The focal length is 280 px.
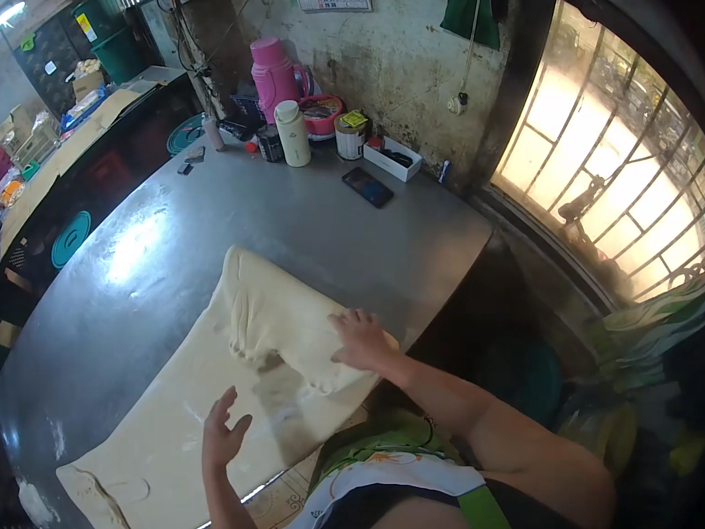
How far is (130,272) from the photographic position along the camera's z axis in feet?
2.435

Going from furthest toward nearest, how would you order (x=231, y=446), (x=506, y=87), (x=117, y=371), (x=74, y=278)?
(x=74, y=278) → (x=117, y=371) → (x=506, y=87) → (x=231, y=446)

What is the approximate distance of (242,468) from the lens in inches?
19.94

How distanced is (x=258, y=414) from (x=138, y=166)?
1886 mm

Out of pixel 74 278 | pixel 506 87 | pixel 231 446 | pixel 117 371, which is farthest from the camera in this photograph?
pixel 74 278

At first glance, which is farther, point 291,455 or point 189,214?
point 189,214

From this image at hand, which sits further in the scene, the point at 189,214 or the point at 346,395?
the point at 189,214

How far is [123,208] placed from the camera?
2.799 ft

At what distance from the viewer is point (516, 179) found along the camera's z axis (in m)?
1.481

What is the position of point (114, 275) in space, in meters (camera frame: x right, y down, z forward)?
(-0.828, 0.037, 0.730)

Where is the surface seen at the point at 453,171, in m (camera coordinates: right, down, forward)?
(0.322, -0.285, 0.813)

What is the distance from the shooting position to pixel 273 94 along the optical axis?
823mm

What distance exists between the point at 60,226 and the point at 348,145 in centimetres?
207.8

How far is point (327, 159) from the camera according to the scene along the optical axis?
94.8cm

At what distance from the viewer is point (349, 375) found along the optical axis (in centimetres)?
58.4

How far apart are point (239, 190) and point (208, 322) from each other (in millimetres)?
479

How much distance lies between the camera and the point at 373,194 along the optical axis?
81.9 centimetres

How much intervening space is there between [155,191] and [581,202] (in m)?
1.591

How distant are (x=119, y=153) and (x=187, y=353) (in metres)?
1.692

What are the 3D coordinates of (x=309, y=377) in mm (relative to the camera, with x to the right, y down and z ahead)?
(-90, 252, 589)

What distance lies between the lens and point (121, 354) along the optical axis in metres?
0.617

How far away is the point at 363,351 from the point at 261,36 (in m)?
1.162

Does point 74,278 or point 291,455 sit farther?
point 74,278
